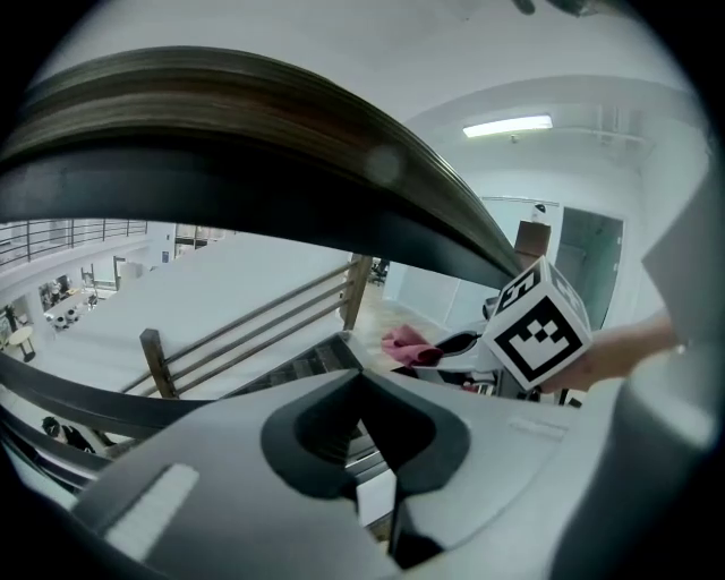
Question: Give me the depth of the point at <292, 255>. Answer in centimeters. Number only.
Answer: 127.9

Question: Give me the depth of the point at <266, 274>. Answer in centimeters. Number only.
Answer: 121.8

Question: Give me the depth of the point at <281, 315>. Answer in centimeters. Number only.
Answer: 132.5

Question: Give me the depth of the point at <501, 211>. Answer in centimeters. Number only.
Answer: 185.5

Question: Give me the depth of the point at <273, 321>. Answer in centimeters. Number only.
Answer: 129.7

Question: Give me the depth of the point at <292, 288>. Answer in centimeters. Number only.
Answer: 133.5

